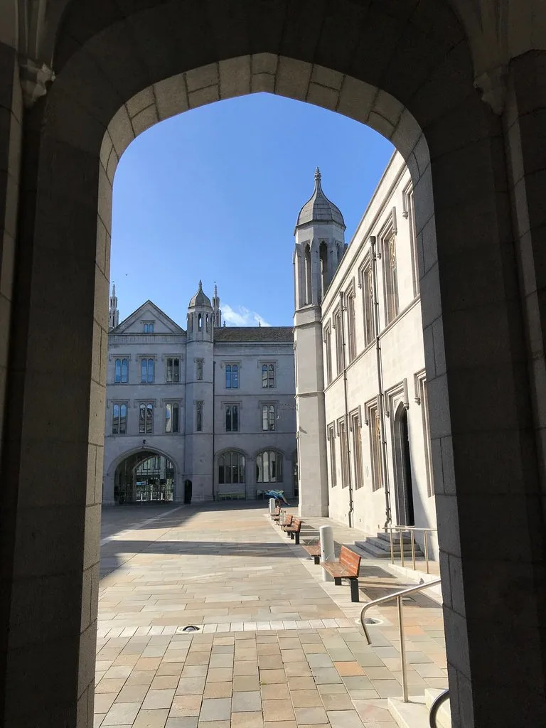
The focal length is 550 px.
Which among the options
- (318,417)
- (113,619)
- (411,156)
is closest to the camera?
(411,156)

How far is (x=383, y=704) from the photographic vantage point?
4441mm

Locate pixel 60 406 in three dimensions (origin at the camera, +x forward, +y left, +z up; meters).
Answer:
(3.09, 1.20, -0.24)

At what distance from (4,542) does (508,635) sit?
268 centimetres

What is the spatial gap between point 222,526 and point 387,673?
54.7 ft

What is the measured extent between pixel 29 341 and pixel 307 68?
2747mm

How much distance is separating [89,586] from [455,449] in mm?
2254

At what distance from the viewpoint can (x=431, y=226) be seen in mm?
3498

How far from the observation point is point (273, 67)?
159 inches

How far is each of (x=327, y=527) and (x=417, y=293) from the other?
18.0 feet

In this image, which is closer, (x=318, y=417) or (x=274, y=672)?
(x=274, y=672)

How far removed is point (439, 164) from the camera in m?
3.49

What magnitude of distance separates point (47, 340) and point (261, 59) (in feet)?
8.30

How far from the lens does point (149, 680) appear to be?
16.7 ft

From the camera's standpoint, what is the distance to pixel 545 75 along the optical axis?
10.4 feet

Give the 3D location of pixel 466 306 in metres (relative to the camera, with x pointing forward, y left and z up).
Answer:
(3.24, -1.15, 0.34)

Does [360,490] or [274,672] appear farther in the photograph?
[360,490]

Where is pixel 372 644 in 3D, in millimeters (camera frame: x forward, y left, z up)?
(5996, -1098, -3082)

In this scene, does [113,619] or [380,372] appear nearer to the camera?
[113,619]

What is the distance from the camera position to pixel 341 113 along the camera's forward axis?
433 centimetres

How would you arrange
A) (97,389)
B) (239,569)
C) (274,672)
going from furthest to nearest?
(239,569) → (274,672) → (97,389)

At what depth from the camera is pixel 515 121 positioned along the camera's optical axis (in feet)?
10.5

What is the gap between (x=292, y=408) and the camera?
1706 inches
